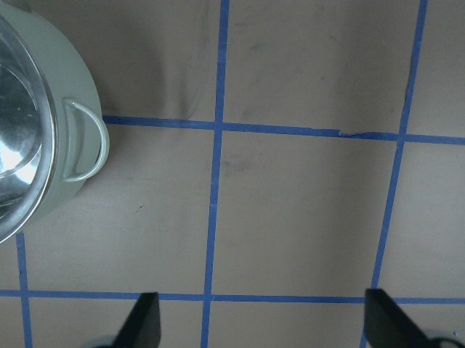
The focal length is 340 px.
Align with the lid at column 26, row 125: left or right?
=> left
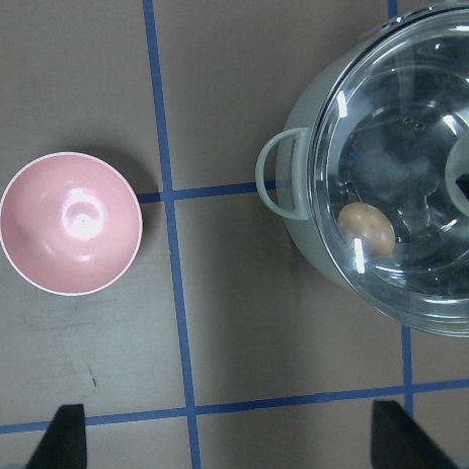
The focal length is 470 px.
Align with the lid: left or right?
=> right
